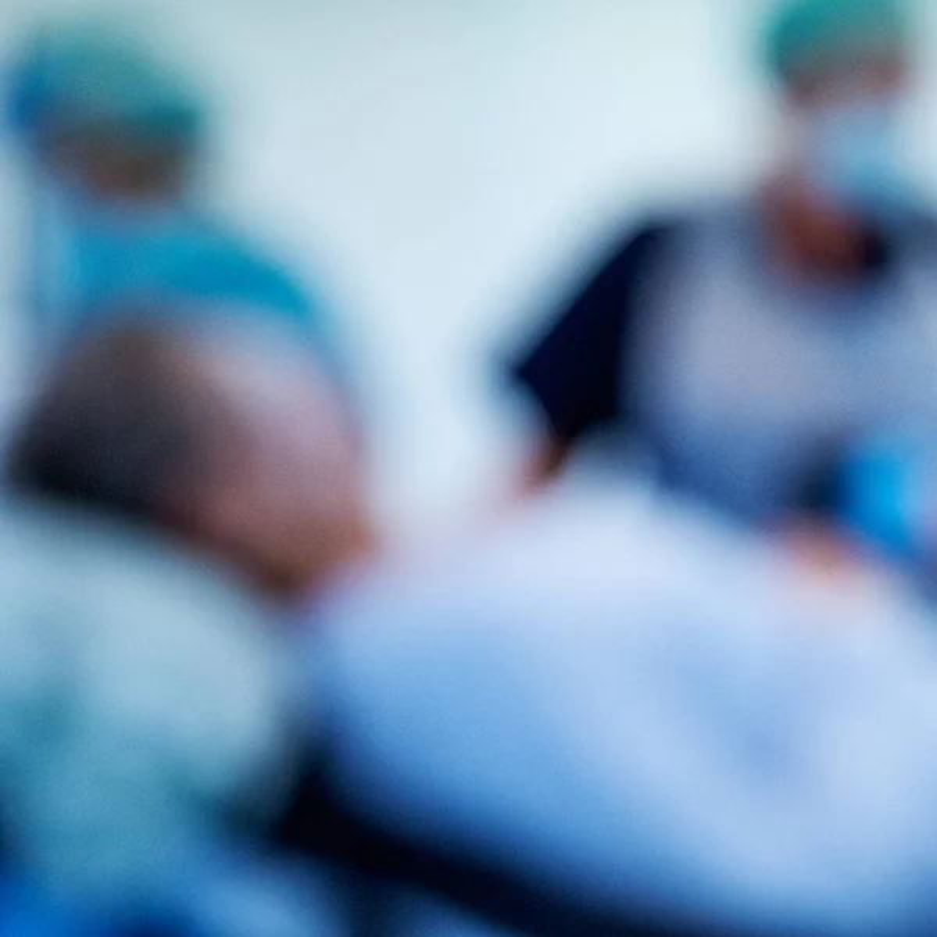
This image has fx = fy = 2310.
Let me check the distance from the face mask located at (x=856, y=158) to the blue surgical cap located at (x=100, y=85). (in centimetres) The distance is about 84 cm.
